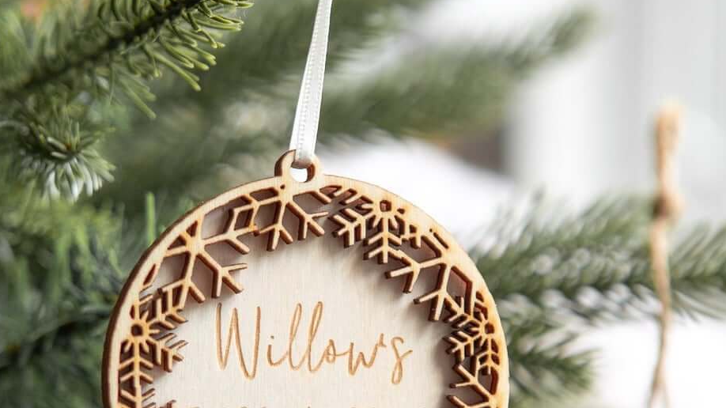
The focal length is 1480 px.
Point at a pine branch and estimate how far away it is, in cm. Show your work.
Pixel: (344, 114)
Opposite edges: (120, 179), (583, 31)
Size in pixels = sqrt((583 - 120)^2 + (179 - 31)^2) = 486 px
True size: about 14.4 cm
Depth = focal length * true size / size in pixels = 1480 * 14.4 / 486 = 43.9 cm
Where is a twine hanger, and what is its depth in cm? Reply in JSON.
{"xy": [661, 266], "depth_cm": 37.3}
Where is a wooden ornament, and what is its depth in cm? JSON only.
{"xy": [305, 375], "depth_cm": 31.8}
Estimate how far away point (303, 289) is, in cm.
31.8
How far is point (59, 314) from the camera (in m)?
0.34
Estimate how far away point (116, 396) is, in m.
0.31
